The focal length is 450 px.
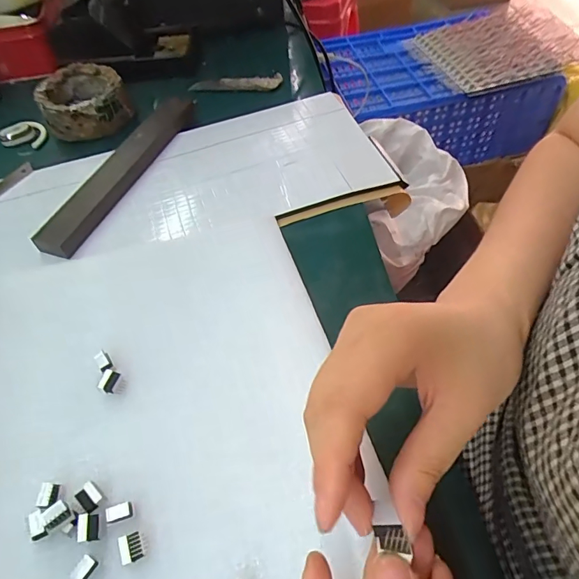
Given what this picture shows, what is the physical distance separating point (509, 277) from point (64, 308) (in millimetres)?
280

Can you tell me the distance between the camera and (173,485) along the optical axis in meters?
0.24

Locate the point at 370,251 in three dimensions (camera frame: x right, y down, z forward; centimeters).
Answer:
(6.3, -2.9, 34.5)

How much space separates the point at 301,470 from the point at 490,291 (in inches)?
5.37

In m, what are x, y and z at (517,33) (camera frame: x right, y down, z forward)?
(0.562, -0.631, 1.098)

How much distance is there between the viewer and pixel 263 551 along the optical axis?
8.59 inches

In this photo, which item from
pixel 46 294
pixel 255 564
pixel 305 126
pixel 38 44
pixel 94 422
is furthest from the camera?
pixel 38 44

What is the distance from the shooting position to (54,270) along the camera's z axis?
32.7 cm

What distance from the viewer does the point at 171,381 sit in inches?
10.82

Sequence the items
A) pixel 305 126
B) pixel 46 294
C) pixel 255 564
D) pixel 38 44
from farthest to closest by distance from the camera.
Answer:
pixel 38 44 → pixel 305 126 → pixel 46 294 → pixel 255 564

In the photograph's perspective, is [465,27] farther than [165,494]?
Yes

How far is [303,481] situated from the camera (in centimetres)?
23.7

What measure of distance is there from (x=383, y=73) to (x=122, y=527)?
1148mm

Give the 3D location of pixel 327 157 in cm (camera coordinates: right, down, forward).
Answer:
(3.4, -11.8, 40.0)

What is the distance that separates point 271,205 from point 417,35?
41.95 inches

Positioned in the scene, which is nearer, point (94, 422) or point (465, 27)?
point (94, 422)

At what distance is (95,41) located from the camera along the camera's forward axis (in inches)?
19.20

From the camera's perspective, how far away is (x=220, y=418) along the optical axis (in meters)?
0.26

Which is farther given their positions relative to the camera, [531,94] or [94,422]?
[531,94]

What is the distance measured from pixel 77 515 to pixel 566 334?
24.3 centimetres

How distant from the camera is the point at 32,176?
0.41 metres

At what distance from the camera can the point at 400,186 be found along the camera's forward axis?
0.38 meters

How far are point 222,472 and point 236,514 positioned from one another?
2.3 cm
